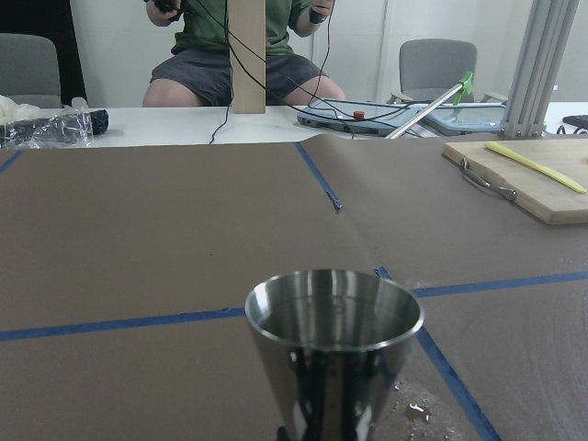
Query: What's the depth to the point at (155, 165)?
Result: 57.4 centimetres
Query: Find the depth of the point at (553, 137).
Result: 73.7 centimetres
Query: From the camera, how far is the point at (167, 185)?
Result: 51.7 centimetres
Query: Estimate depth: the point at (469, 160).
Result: 58.9 centimetres
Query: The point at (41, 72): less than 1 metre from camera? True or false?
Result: False
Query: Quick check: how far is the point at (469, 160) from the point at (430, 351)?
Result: 37.7 centimetres
